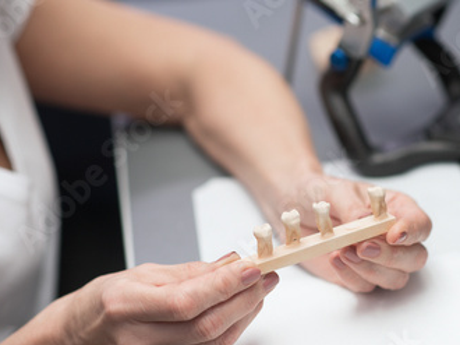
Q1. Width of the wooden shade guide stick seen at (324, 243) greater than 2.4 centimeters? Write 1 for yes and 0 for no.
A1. 0

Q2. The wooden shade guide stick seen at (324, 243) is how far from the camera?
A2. Maybe 73.6 centimeters.

